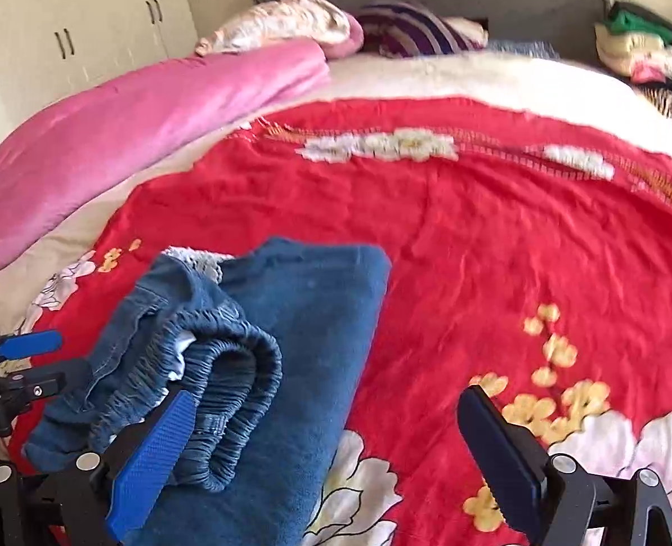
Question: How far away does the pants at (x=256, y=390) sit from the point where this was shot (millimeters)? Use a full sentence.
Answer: The pants at (x=256, y=390) sits 161 mm from the camera.

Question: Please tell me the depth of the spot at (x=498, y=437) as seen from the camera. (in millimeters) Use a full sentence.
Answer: Relative to the camera, the spot at (x=498, y=437) sits at a depth of 79 mm.

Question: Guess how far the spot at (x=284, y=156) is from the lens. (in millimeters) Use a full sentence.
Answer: The estimated depth of the spot at (x=284, y=156) from the camera is 425 mm.

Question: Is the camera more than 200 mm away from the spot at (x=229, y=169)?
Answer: Yes.

